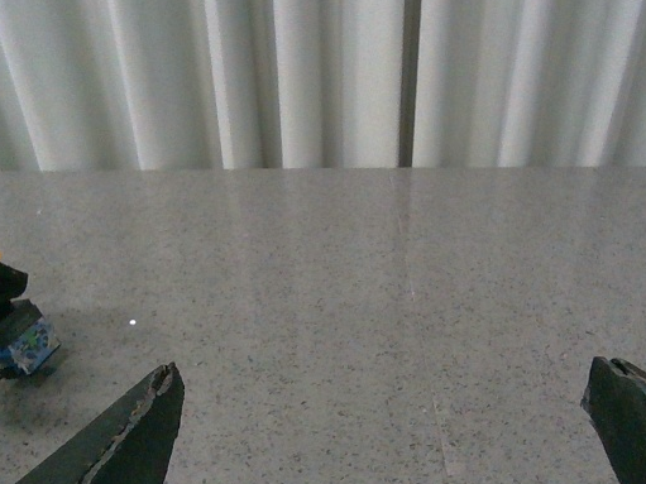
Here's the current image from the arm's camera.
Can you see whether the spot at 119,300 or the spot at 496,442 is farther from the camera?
The spot at 119,300.
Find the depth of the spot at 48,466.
Close to 2.7in.
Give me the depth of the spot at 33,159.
I'd say 29.2in.
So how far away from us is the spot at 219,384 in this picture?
Around 12.8in.
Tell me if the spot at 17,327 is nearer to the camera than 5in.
no
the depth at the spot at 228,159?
28.0in.
